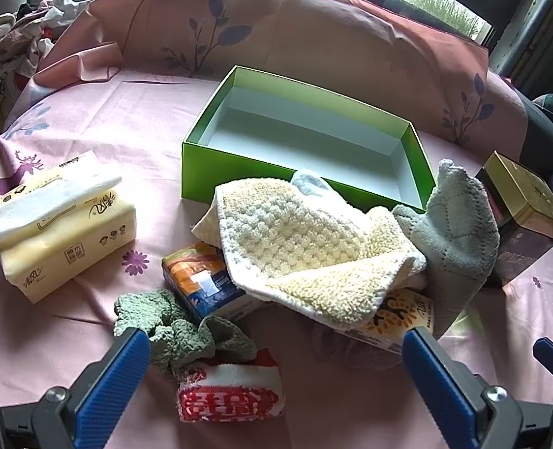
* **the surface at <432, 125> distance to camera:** 595 millimetres
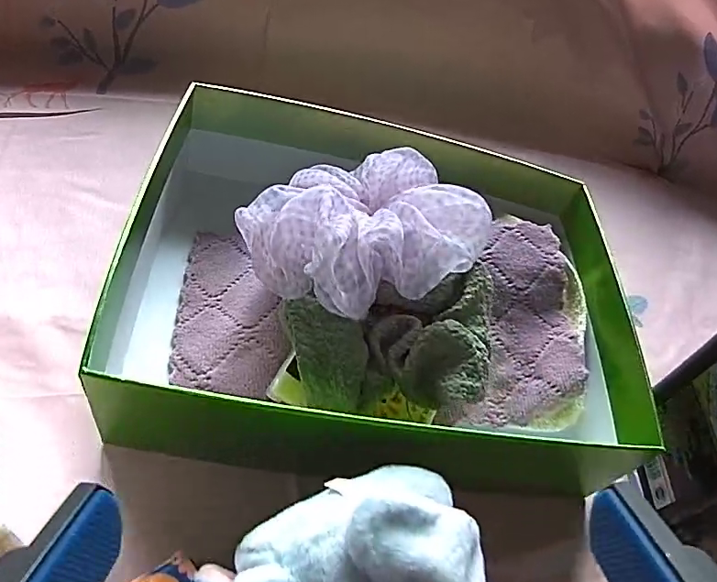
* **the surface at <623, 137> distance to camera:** 562 millimetres
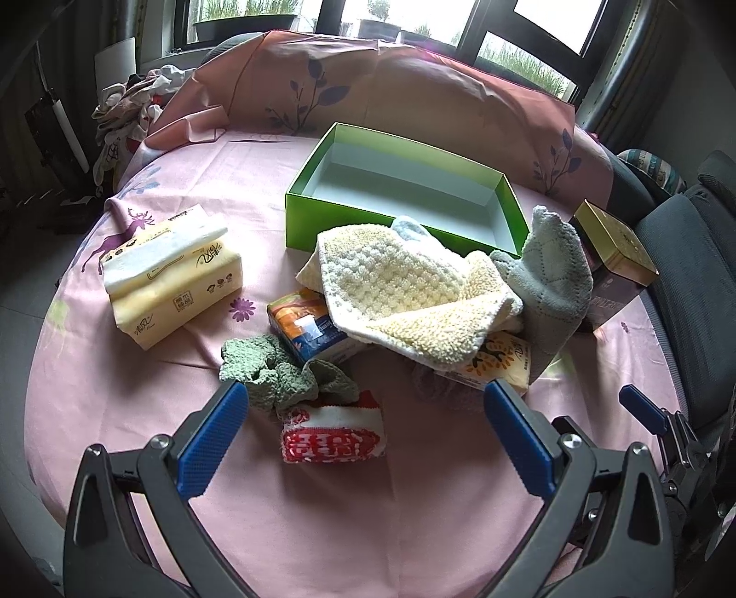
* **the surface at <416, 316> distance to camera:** 131 millimetres
